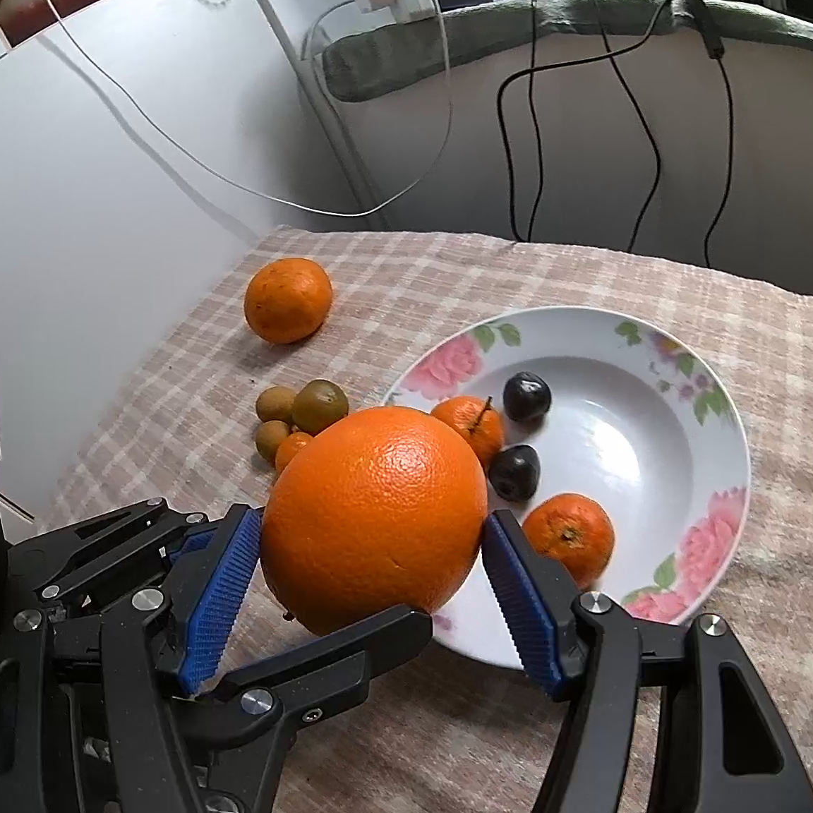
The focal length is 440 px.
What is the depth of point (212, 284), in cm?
48.0
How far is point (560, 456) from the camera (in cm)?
19.3
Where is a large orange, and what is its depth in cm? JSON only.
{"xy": [372, 517], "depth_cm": 10.3}
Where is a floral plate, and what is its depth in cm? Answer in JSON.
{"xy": [639, 431], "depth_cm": 17.8}
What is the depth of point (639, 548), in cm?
14.5
